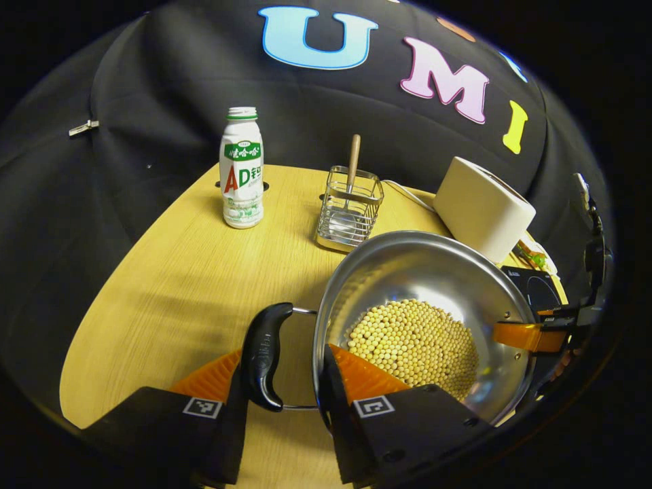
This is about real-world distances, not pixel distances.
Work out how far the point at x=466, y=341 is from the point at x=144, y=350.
362 millimeters.
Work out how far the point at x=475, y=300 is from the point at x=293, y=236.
285 millimeters.
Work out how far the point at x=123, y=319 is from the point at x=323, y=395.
221 millimeters.
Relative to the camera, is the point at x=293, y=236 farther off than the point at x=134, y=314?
Yes.
